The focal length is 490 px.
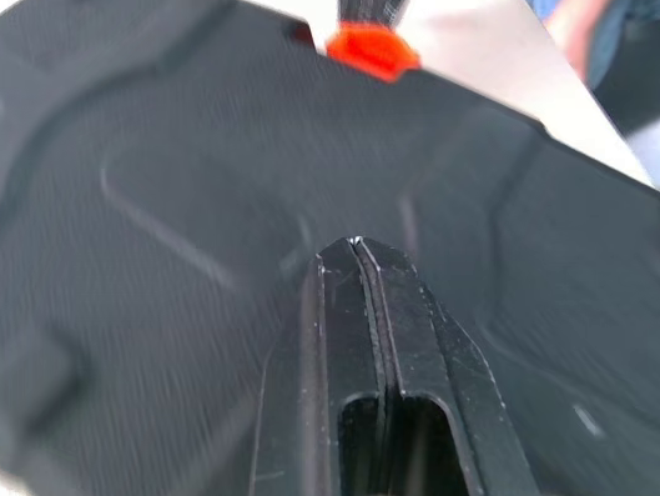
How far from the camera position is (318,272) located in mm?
78

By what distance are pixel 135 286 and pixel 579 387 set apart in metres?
0.10

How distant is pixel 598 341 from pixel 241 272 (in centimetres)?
7.8

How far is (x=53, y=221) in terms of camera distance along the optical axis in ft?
0.41

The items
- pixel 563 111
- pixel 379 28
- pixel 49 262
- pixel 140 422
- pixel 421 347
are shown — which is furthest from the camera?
pixel 563 111

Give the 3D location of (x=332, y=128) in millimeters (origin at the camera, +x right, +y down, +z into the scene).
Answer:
(1, -33, 135)

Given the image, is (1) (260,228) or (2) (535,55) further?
(2) (535,55)

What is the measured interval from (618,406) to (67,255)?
0.12 meters

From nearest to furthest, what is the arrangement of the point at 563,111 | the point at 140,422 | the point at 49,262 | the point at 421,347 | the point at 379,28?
1. the point at 421,347
2. the point at 140,422
3. the point at 49,262
4. the point at 379,28
5. the point at 563,111

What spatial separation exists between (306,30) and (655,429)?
14.3 cm

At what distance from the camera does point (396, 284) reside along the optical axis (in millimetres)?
76

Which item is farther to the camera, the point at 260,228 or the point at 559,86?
the point at 559,86

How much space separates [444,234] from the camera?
116 millimetres

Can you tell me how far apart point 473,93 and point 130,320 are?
4.36 inches

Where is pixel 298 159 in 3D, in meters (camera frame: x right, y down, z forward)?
(-0.008, -0.024, 0.131)

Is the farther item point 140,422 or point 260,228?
point 260,228

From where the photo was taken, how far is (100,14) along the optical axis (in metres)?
0.17

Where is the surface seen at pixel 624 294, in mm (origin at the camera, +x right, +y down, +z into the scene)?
(65, 10, 111)

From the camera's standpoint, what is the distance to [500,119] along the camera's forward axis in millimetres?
136

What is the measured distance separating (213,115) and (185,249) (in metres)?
0.05

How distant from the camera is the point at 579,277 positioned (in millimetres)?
112

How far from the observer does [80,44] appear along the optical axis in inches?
6.35

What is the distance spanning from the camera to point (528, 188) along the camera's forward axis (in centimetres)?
12.6
